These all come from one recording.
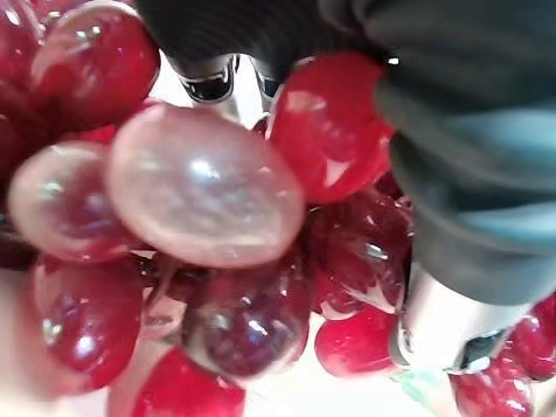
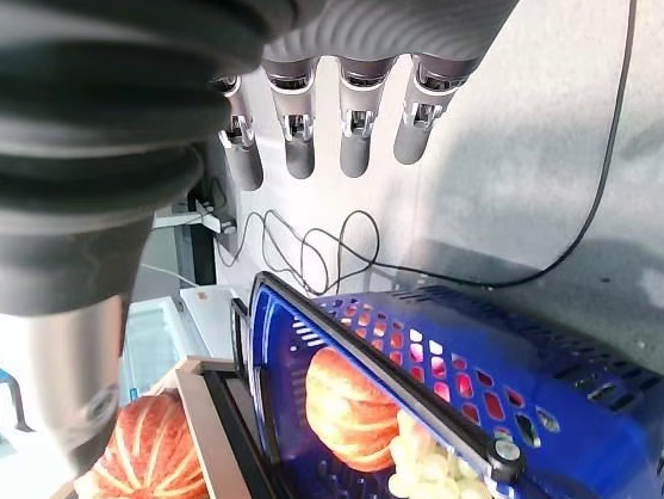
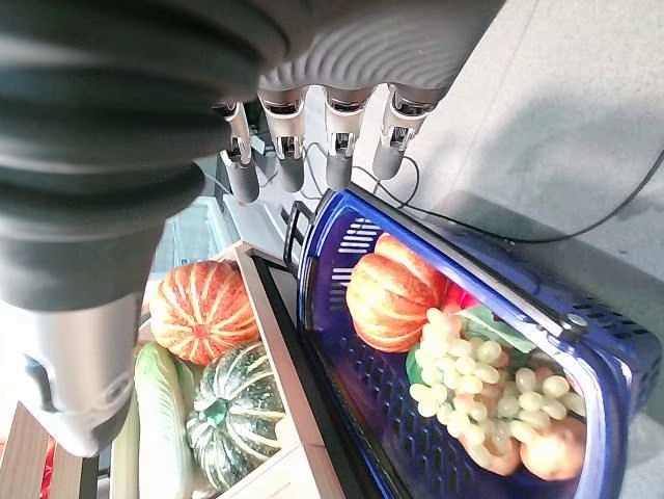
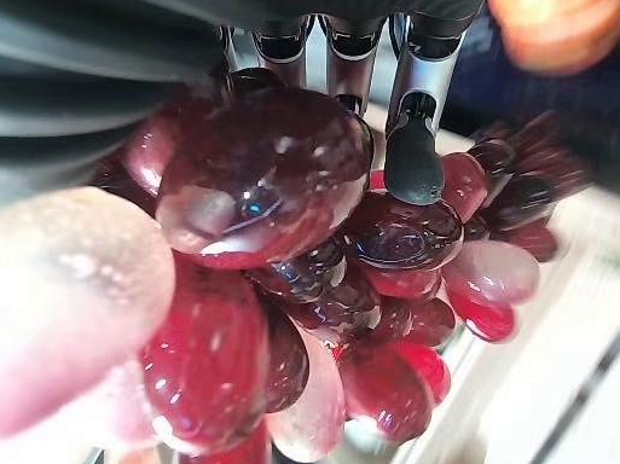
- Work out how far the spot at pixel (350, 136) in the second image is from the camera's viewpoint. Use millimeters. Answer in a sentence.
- Relative to the camera, the spot at pixel (350, 136) in the second image sits at a depth of 176 mm.
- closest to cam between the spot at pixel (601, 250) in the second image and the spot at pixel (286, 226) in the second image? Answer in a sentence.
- Between the spot at pixel (601, 250) in the second image and the spot at pixel (286, 226) in the second image, the lens is nearest to the spot at pixel (601, 250) in the second image.
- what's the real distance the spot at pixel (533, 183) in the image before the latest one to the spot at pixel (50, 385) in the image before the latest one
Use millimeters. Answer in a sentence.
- The 3D distance between the spot at pixel (533, 183) in the image before the latest one and the spot at pixel (50, 385) in the image before the latest one comes to 699 mm.
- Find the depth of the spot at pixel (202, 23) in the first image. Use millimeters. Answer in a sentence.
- The distance from the camera to the spot at pixel (202, 23) in the first image comes out to 76 mm.
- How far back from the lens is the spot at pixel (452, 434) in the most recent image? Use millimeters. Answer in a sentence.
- Looking through the camera, the spot at pixel (452, 434) in the most recent image is about 431 mm away.
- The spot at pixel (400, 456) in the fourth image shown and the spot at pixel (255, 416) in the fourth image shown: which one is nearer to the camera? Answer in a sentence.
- Looking at the spot at pixel (400, 456) in the fourth image shown and the spot at pixel (255, 416) in the fourth image shown, what sits nearer the lens is the spot at pixel (255, 416) in the fourth image shown.
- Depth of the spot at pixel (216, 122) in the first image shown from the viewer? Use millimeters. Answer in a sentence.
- The distance between the lens and the spot at pixel (216, 122) in the first image shown is 75 mm.
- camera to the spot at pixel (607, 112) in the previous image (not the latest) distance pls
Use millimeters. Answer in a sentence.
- From where the picture was taken, the spot at pixel (607, 112) in the previous image (not the latest) is about 505 mm away.
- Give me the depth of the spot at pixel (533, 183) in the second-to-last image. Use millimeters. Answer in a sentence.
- Along the camera's viewing axis, the spot at pixel (533, 183) in the second-to-last image is 582 mm out.
